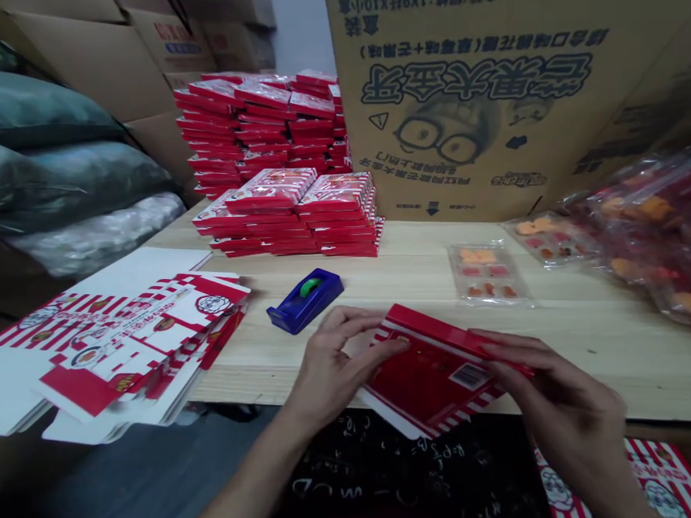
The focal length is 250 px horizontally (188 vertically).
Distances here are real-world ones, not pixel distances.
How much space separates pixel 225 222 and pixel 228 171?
13.60 inches

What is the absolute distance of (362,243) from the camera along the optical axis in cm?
56.8

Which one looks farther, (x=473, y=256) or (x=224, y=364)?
(x=473, y=256)

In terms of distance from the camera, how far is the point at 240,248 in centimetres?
64.5

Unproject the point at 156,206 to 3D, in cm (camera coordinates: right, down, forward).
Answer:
(-72.8, -27.4, 104.7)

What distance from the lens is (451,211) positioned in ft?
2.18

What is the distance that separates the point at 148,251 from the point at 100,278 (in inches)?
5.40

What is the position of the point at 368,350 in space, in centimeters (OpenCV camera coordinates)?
(2.3, 11.8, 24.3)

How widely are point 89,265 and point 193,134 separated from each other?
0.68 meters

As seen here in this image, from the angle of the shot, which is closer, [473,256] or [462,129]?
[462,129]

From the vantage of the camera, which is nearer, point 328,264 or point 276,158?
point 328,264

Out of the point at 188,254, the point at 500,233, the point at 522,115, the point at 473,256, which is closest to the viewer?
the point at 522,115

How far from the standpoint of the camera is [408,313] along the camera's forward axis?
0.755 ft

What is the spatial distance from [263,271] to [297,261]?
0.09 m

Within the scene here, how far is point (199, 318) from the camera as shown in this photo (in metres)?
0.45

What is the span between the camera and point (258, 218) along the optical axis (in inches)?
21.06

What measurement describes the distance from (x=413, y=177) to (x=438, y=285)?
0.35 m

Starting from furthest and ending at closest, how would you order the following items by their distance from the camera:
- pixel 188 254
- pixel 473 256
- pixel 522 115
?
pixel 188 254, pixel 473 256, pixel 522 115

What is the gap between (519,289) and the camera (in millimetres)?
465

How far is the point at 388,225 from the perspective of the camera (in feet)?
2.36

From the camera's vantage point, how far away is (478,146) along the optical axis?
0.49 metres

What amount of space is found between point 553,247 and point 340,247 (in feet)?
1.68

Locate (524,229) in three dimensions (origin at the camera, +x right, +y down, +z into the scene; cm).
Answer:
(46.7, -10.3, 59.8)
